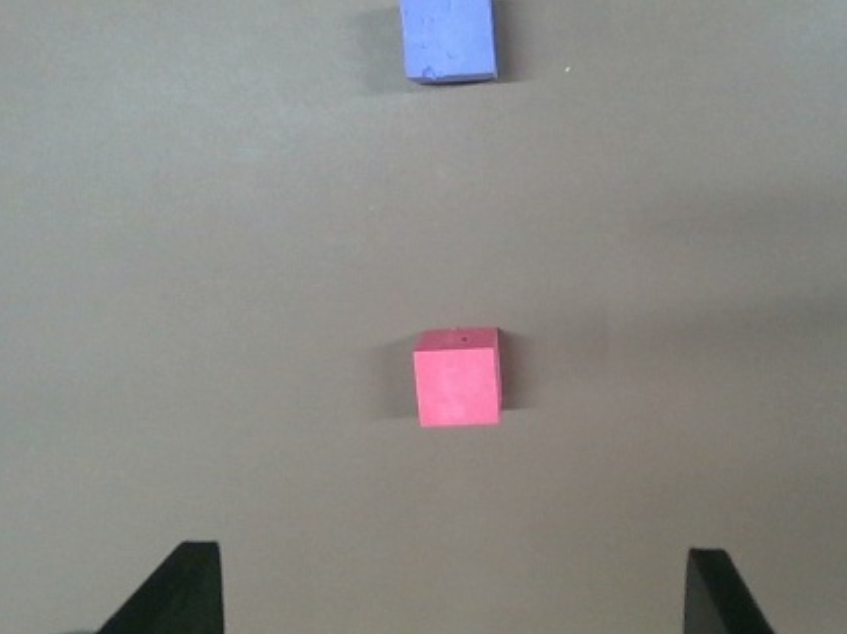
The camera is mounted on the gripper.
- is the gripper right of the purple-blue cube at pixel (449, 33)
(yes/no)
- yes
- In the eye-in-hand camera, how far vertically is the purple-blue cube at pixel (449, 33) from the gripper's approach line?
- 20.7 cm up
- Compute the distance along the gripper's forward axis from the finger tips to the red-pink cube at pixel (458, 378).
- 41.5 cm
